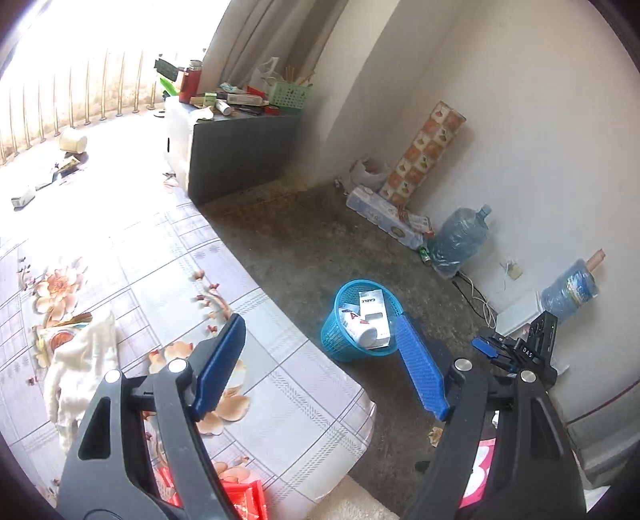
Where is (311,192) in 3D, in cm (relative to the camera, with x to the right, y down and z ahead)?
(-5.6, -35.9, 137.6)

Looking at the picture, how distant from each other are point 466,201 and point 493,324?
827mm

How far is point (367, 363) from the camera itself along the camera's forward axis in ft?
2.718

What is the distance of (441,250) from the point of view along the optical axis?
1315mm

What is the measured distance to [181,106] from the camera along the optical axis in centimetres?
73.0

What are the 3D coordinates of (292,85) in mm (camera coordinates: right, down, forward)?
(-132, -769, 921)

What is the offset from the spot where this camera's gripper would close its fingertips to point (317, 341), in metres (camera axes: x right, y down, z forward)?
(-0.013, 0.265, 0.687)

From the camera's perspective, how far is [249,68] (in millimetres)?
896

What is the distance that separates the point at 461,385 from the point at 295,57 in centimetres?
141.8

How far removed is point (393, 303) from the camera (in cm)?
78.0

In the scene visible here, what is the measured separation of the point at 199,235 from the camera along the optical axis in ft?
1.101

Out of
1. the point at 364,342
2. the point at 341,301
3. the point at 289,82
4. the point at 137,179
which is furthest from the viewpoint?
the point at 289,82

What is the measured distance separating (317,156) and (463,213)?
86.7 centimetres

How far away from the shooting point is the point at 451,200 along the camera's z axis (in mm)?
1378

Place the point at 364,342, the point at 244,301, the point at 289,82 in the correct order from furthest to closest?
the point at 289,82 → the point at 364,342 → the point at 244,301

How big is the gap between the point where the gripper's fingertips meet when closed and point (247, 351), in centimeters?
17.5

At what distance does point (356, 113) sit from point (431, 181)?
657mm

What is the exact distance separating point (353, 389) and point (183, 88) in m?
1.135

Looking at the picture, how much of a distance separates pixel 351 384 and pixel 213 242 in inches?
10.90

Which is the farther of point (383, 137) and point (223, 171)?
point (383, 137)

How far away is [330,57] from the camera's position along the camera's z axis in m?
0.933

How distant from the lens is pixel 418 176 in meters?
1.296

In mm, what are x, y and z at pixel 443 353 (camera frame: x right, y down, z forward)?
(48, 39, 82)

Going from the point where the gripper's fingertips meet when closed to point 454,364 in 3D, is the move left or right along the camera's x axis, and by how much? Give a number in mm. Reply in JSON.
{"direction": "right", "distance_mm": 49}

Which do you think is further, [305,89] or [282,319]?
[305,89]

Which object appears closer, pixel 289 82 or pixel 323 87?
pixel 289 82

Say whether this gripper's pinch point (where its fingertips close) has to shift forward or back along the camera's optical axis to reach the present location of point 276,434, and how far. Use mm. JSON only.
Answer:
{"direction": "forward", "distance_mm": 79}
